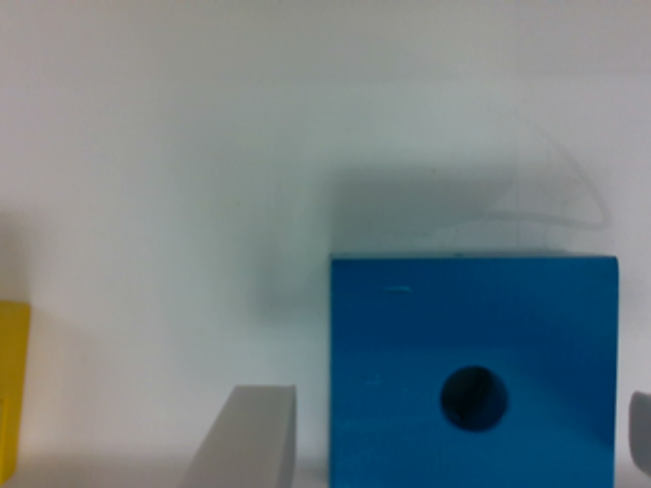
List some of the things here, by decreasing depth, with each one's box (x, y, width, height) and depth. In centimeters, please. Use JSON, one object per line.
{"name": "yellow block", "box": [0, 301, 31, 183], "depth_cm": 16.9}
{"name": "blue block", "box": [330, 256, 288, 232], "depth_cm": 15.3}

